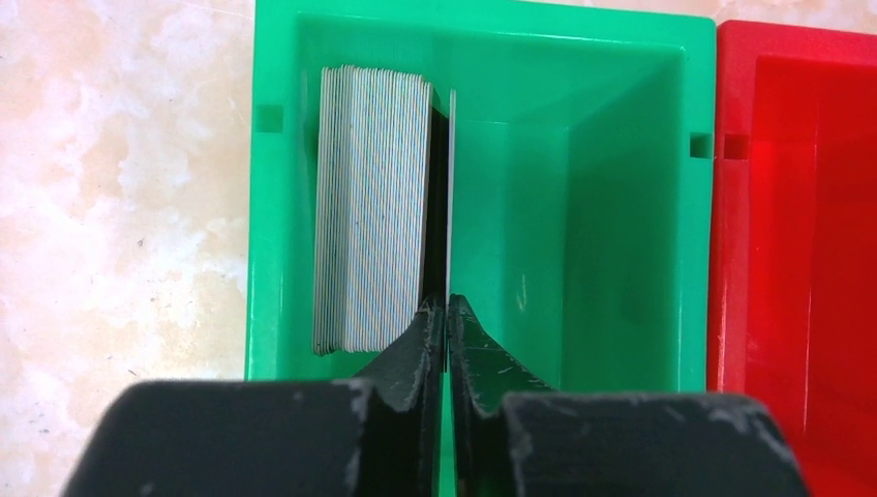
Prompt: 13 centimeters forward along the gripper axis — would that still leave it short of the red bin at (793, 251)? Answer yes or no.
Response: No

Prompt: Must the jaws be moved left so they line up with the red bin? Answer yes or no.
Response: No

